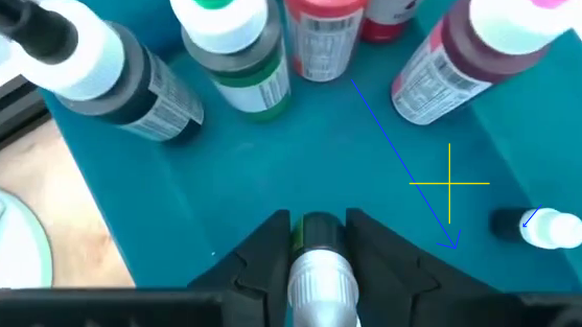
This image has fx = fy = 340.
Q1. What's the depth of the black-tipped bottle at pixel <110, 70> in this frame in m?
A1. 0.103

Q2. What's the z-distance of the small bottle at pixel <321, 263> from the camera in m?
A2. 0.079

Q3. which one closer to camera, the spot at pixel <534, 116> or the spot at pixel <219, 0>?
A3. spot at pixel <219, 0>

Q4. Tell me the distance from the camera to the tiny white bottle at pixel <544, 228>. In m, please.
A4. 0.144

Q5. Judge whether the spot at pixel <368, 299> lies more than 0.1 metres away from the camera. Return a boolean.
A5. false

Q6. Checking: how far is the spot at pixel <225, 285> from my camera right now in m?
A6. 0.060

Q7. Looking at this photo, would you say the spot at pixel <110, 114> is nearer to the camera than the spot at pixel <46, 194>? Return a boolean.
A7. true

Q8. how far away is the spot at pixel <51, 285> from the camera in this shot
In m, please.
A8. 0.188

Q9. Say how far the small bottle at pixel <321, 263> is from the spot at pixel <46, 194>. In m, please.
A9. 0.188

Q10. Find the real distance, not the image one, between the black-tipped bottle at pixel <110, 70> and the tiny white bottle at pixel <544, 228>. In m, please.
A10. 0.179

